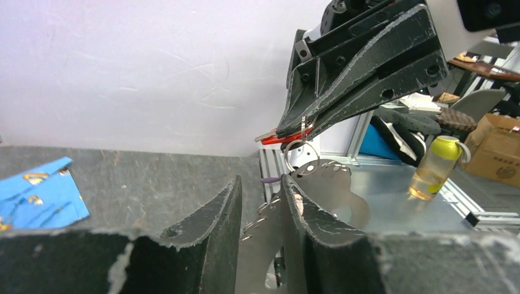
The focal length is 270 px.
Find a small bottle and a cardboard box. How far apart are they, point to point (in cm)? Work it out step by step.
Small bottle: at (439, 159), depth ≈ 65.3 cm
Cardboard box: at (492, 143), depth ≈ 224.1 cm
Difference across the image ≈ 151.6 cm
Depth difference = 224.1 - 65.3 = 158.8 cm
Straight-line distance = √(difference across the image² + depth difference²) = √(151.6² + 158.8²) = 219.5 cm
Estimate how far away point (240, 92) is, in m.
0.716
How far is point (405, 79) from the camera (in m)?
0.180
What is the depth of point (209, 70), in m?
0.675
